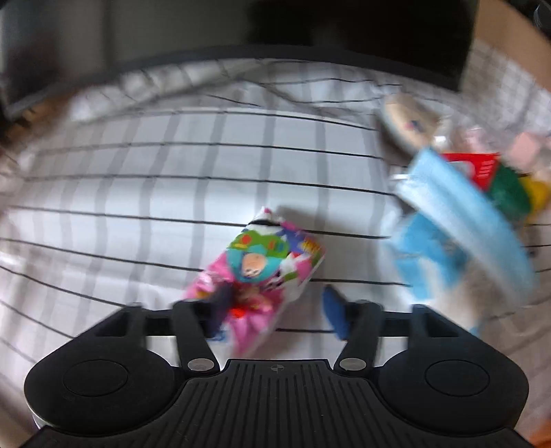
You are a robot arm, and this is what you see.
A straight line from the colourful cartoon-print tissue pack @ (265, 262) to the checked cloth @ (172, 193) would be 10.2 cm long.
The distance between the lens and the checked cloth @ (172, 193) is 19.0 cm.
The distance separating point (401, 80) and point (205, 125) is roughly 31.6 cm.
